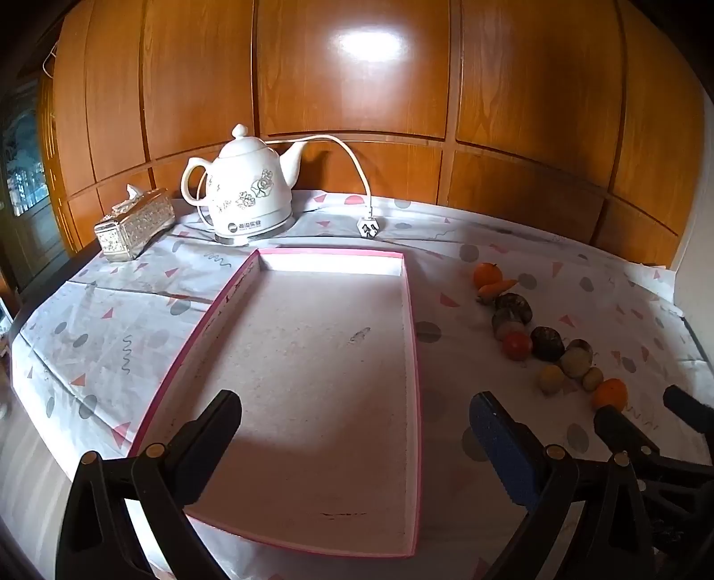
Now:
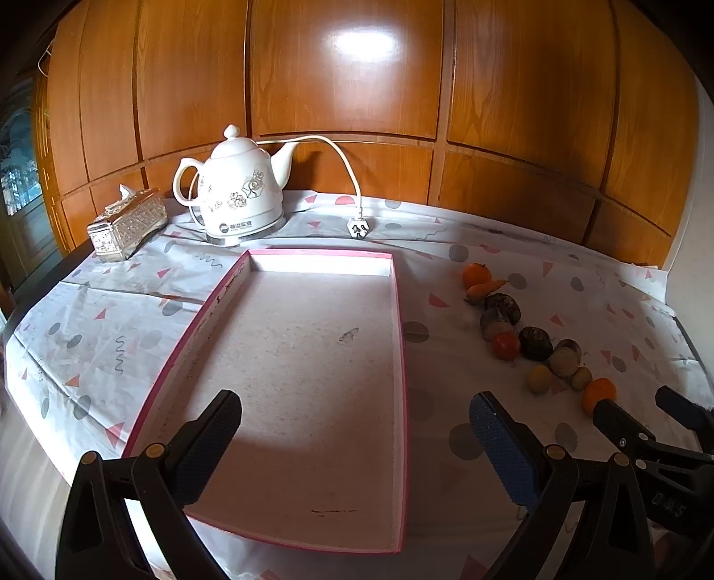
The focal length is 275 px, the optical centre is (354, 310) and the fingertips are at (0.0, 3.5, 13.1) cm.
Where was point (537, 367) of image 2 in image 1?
[549, 367]
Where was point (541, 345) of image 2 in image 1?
[552, 345]
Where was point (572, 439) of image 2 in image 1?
[584, 440]
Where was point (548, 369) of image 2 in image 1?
[559, 369]
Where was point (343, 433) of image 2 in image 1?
[355, 435]
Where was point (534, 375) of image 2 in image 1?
[545, 375]
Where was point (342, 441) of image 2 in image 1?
[354, 442]
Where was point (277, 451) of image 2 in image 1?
[285, 453]
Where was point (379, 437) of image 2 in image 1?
[391, 438]
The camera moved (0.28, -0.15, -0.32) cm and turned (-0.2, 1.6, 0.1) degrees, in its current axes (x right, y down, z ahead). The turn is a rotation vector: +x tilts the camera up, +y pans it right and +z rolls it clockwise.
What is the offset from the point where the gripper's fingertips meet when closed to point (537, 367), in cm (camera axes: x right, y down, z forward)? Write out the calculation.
Match in image 1: (549, 367)
Lens distortion: too large to triangulate
Depth by eye ≈ 21.2 cm
Right of the camera ≈ 17.3 cm
Down from the camera ≈ 5.3 cm
From the fingertips = (right, down, depth) - fingertips = (17.3, 5.3, 21.2) - (0.0, 3.5, 13.1) = (17.3, 1.8, 8.1) cm
Is that point where the fingertips would close? no
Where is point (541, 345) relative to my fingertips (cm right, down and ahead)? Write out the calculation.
Match in image 1: (552, 345)
Lens distortion: too large to triangulate
Depth by eye ≈ 23.4 cm
Right of the camera ≈ 19.3 cm
Down from the camera ≈ 3.6 cm
From the fingertips = (right, down, depth) - fingertips = (19.3, 3.6, 23.4) - (0.0, 3.5, 13.1) = (19.3, 0.1, 10.3) cm
Is that point where the fingertips would close? no
